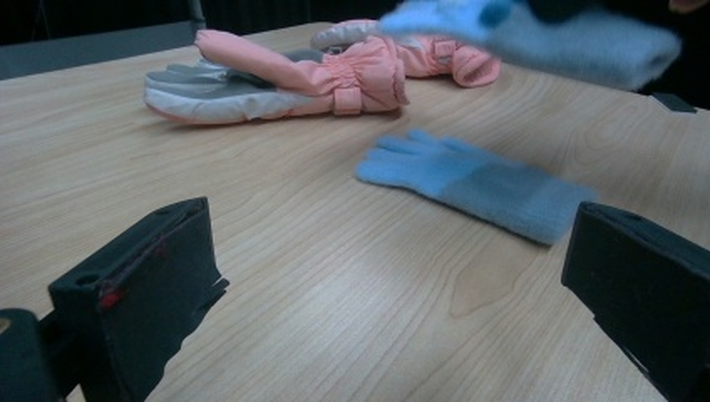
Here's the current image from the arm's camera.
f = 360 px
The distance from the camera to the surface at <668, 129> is 12.1 in.
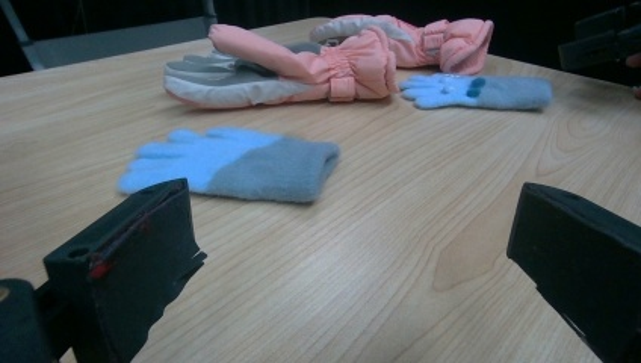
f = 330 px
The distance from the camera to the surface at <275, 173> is 7.8 in.
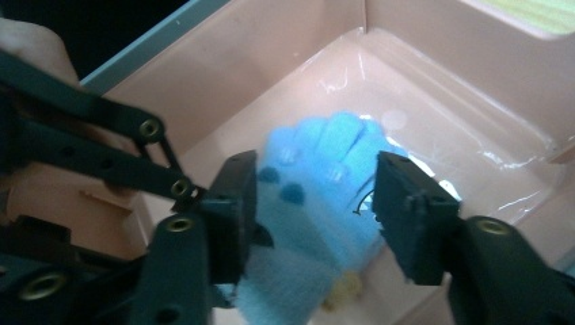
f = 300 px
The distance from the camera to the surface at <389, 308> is 6.0 in.
